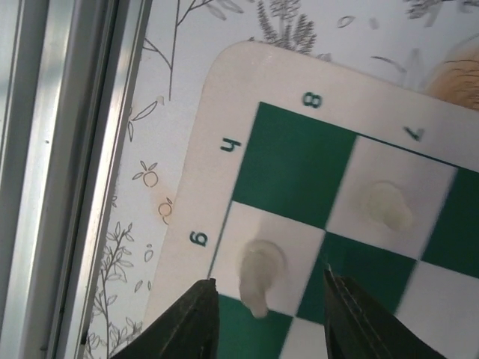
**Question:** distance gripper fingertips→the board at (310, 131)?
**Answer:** 5.7 centimetres

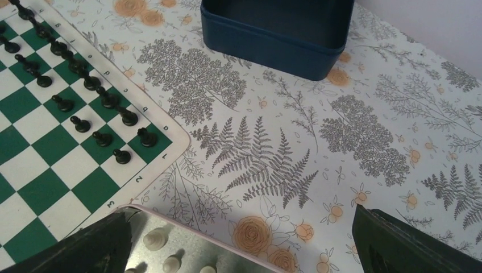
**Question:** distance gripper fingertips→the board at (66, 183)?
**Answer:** 25.4 centimetres

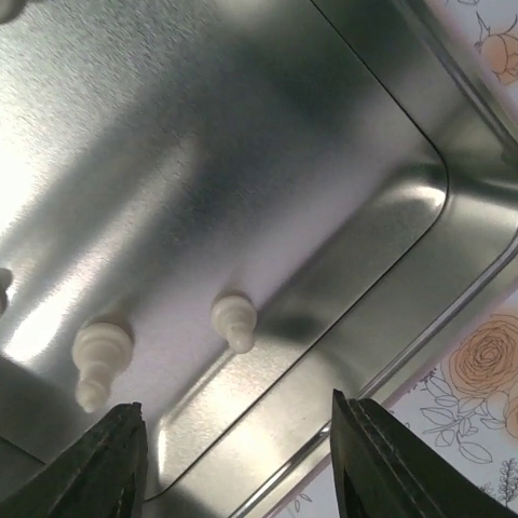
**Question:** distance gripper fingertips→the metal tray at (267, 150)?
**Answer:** 9.1 centimetres

